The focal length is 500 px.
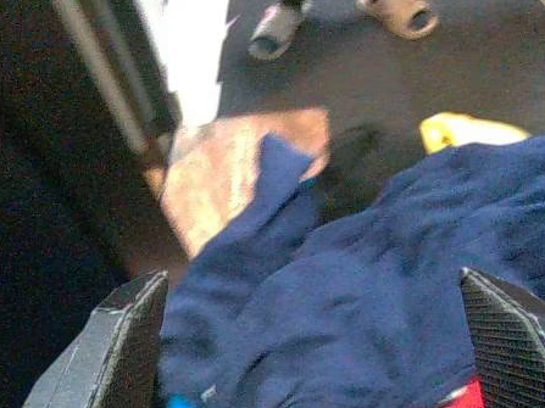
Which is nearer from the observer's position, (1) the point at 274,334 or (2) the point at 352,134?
(1) the point at 274,334

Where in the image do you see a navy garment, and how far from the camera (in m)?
(393, 300), 0.270 m

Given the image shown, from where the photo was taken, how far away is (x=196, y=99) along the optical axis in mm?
1154

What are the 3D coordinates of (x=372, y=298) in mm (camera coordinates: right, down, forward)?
(55, 53, 275)

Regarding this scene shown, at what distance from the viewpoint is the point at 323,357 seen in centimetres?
25.9

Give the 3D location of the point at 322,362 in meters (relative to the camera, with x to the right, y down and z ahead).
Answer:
(0.026, 0.083, 0.257)

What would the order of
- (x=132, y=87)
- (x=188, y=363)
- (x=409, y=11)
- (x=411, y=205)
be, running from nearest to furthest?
(x=188, y=363) → (x=411, y=205) → (x=132, y=87) → (x=409, y=11)

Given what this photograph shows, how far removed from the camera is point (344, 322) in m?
0.272

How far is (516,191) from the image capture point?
29.0cm

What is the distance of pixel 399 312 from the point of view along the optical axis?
26.3 centimetres

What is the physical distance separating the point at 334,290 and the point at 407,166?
101 millimetres

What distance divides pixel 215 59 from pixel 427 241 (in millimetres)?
1055

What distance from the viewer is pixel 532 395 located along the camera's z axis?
0.081 meters

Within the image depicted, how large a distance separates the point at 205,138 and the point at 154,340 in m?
0.991

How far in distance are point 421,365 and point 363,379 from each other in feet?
0.096

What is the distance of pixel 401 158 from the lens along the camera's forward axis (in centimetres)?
32.9

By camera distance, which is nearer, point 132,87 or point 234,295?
point 234,295

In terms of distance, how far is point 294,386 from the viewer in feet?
0.804
